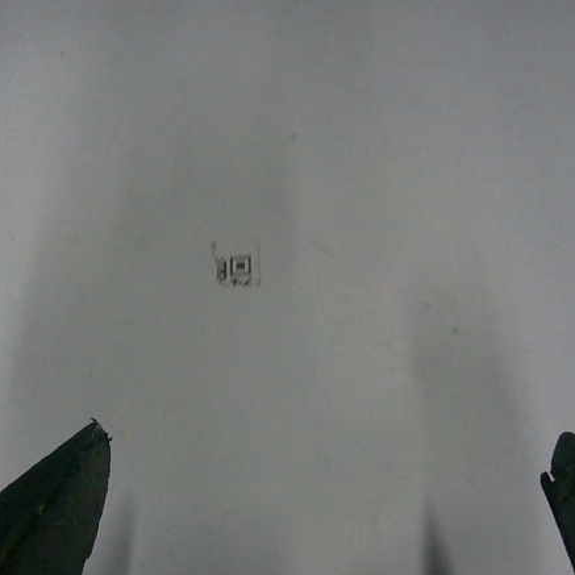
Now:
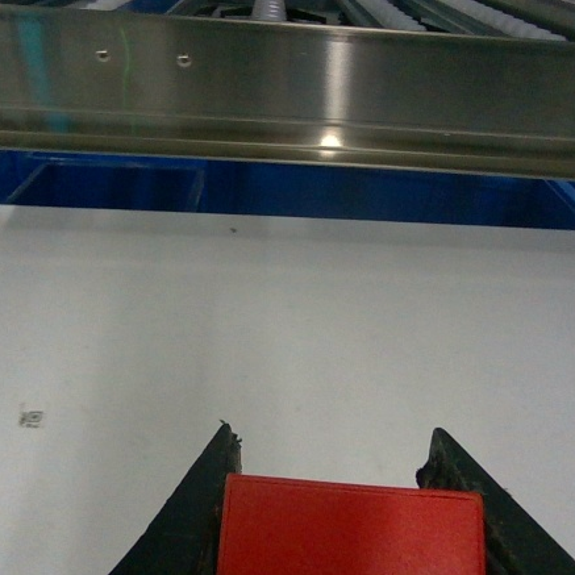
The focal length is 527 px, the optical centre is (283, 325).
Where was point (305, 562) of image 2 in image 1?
moved
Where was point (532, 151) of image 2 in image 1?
out of view
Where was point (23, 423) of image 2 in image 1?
[223, 277]
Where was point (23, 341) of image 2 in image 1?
[182, 135]
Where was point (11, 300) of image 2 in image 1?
[142, 68]
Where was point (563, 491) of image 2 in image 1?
out of view
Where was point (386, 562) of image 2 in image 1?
moved
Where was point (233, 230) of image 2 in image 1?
out of view
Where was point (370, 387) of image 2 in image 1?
out of view
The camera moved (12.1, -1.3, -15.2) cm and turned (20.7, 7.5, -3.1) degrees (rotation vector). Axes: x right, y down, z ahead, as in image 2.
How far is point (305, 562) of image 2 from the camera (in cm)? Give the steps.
Same point in image 1: it moved, so can't triangulate
Depth by eye ≈ 6.6 cm
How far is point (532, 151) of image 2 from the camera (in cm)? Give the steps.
Same point in image 1: out of view, so can't triangulate
Depth by eye ≈ 42.8 cm
